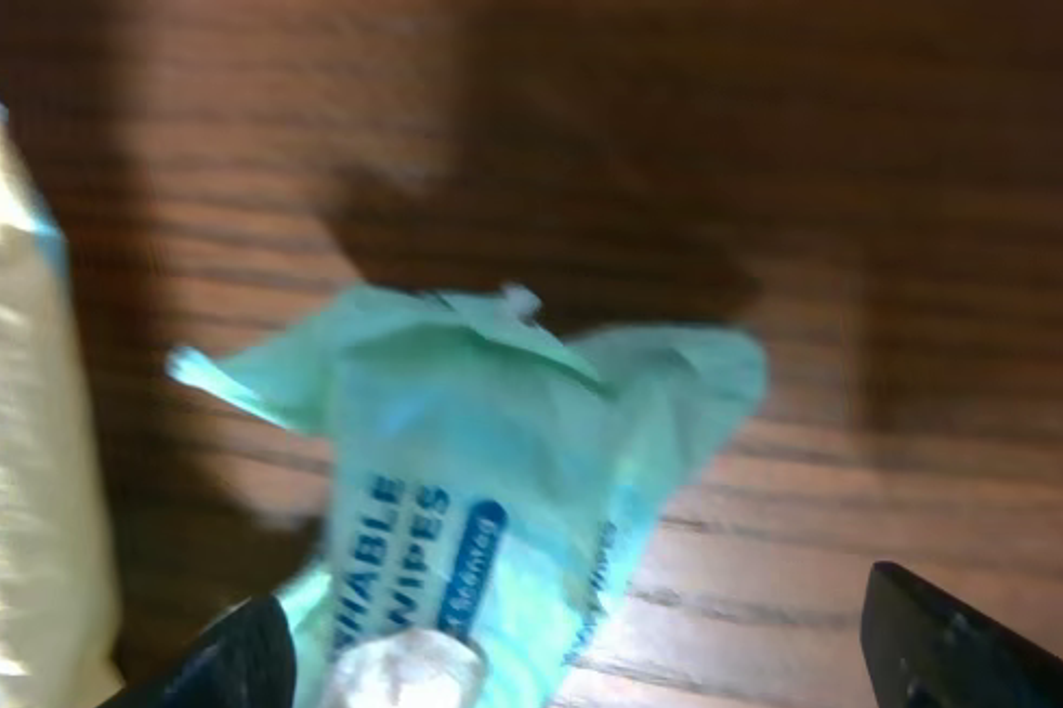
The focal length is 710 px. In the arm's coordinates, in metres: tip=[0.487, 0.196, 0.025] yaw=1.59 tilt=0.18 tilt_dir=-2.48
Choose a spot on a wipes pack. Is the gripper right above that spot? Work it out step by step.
Wipes pack: pixel (455, 540)
Spot straight below the gripper: (575, 536)
Gap right in the picture ≈ -0.014 m
Gap up in the picture ≈ 0.013 m
Picture right, in the arm's axes = (cos(yaw), sin(yaw)) = (cos(1.59), sin(1.59)) = (-0.019, 1.000)
Picture up, in the arm's axes = (-sin(yaw), cos(yaw)) = (-1.000, -0.019)
Move = gap right × picture right + gap up × picture up = -0.014 × (-0.019, 1.000) + 0.013 × (-1.000, -0.019) = (-0.013, -0.014) m
New position = tip + move = (0.487, 0.196) + (-0.013, -0.014) = (0.474, 0.182) m
Distance to move = √((-0.013)² + (-0.014)²) = 0.019 m
Lined up (within 0.02 m)? 0.019 < 0.02, so yes
